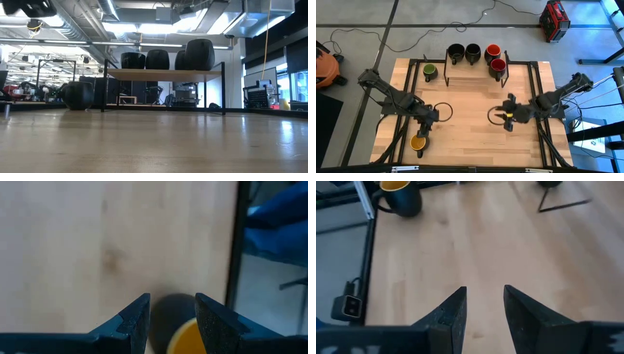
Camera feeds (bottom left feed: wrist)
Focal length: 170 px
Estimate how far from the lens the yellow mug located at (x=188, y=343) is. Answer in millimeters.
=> It's 194 mm away.
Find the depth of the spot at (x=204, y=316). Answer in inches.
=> The depth is 3.5 in.
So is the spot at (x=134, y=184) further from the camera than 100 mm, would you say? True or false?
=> true
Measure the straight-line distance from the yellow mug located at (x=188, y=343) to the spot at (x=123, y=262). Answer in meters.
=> Just about 0.149 m.
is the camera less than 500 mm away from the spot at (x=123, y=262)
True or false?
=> true
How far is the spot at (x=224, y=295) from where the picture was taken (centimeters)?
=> The spot at (x=224, y=295) sits about 33.4 cm away.
